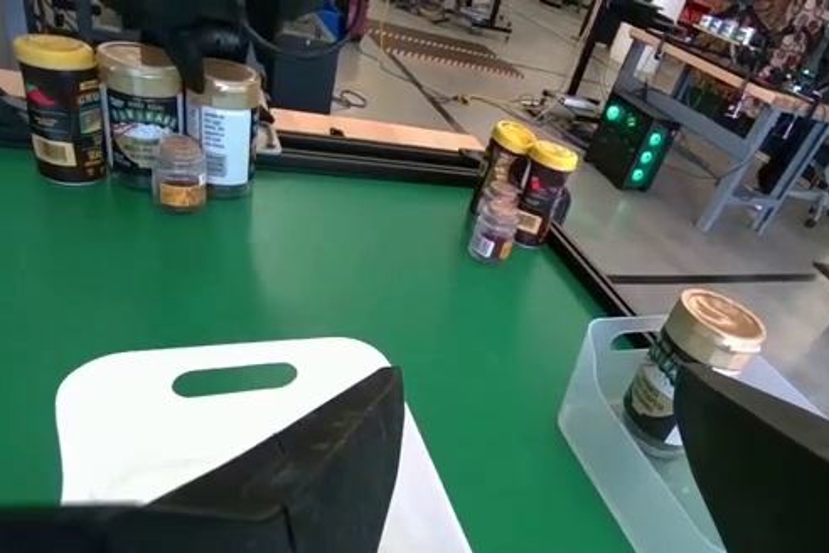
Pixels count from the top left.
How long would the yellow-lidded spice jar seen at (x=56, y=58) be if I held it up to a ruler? 11.1 cm
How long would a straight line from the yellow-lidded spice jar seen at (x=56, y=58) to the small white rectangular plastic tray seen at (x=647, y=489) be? 50.9 cm
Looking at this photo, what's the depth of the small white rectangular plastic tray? 31.5 cm
